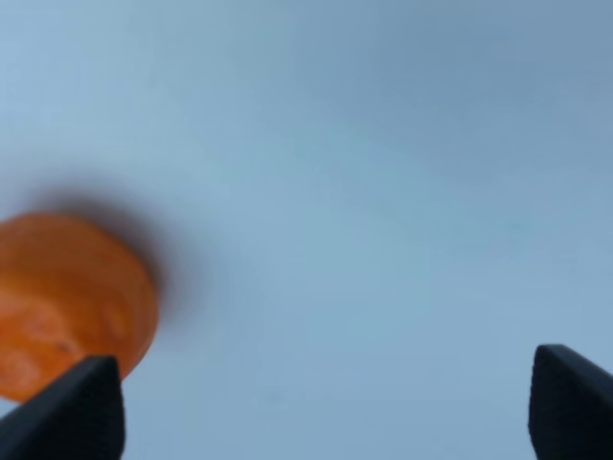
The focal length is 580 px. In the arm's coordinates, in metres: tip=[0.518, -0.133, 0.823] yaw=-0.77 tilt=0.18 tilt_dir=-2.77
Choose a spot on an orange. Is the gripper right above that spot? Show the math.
Orange: at (79, 297)
Going straight down, the gripper lands at: (338, 161)
Error right in the picture ≈ -0.087 m
Error up in the picture ≈ -0.033 m
Picture right, in the arm's axes = (cos(yaw), sin(yaw)) = (cos(-0.77), sin(-0.77)) = (0.718, -0.696)
Picture up, in the arm's axes = (-sin(yaw), cos(yaw)) = (0.696, 0.718)
Move = error right × picture right + error up × picture up = -0.087 × (0.718, -0.696) + (-0.033) × (0.696, 0.718) = (-0.085, 0.037) m
New position = tip + move = (0.518, -0.133) + (-0.085, 0.037) = (0.433, -0.096) m
Distance to move = √((-0.085)² + 0.037²) = 0.093 m
Lined up (within 0.02 m)? 0.093 ≥ 0.02, so no
